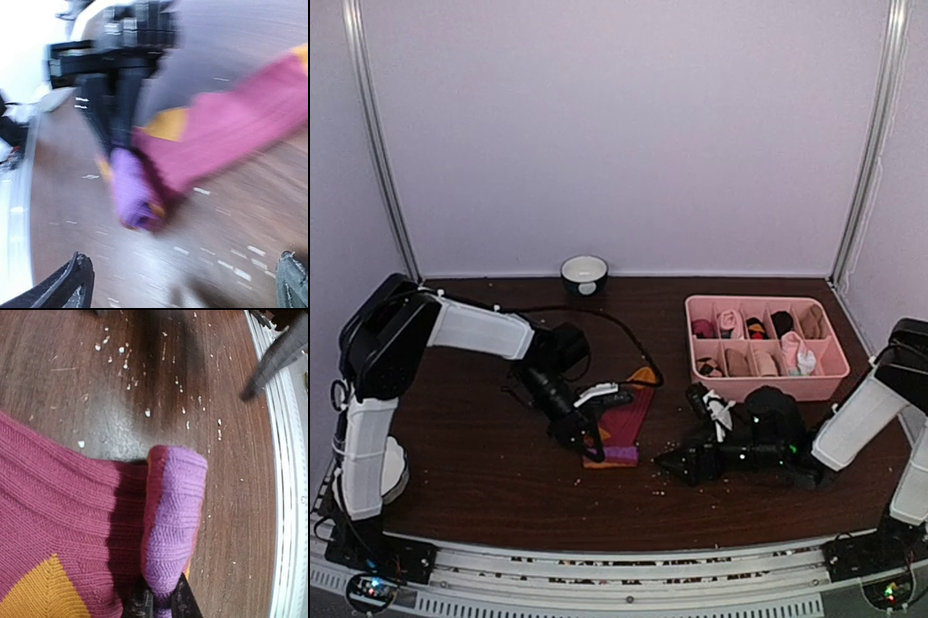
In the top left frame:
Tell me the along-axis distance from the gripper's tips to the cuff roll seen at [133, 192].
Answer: About 49 millimeters.
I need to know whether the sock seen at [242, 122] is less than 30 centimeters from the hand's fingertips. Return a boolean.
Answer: true
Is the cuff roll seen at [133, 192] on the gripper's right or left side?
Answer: Left, judging by the image.
